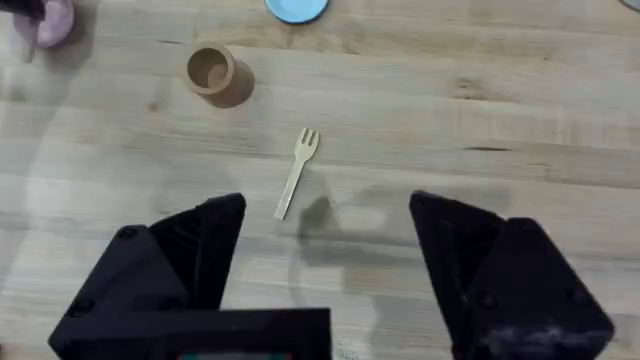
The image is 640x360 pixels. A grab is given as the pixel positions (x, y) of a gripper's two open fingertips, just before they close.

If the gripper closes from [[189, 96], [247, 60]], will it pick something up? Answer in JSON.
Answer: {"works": true}

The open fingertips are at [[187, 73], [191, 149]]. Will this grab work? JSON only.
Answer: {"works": false, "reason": "finger_hits_object"}

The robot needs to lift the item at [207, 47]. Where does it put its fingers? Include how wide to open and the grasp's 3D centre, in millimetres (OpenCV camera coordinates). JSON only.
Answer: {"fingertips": [[192, 102], [244, 54]], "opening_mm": 81, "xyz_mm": [-121, -110, 418]}

